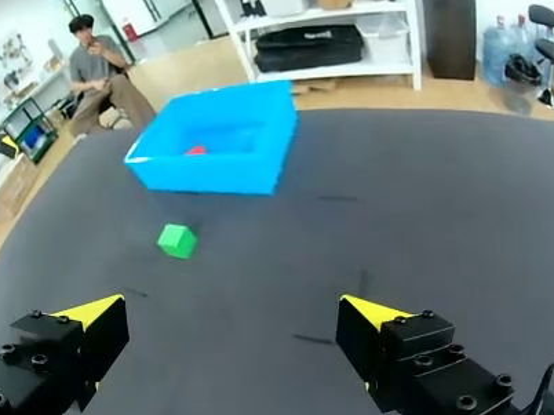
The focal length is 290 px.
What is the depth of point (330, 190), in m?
0.340
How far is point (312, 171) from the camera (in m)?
0.370
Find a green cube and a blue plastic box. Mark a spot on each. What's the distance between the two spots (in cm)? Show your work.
Green cube: pixel (177, 240), depth: about 33.6 cm
Blue plastic box: pixel (244, 126), depth: about 48.3 cm
Gap in the image plane: about 19.0 cm
Depth gap = 48.3 - 33.6 = 14.7 cm
Straight-line distance = sqrt(gap in the image plane^2 + depth gap^2) = sqrt(19.0^2 + 14.7^2) = 24.0 cm
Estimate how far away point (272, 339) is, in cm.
25.0
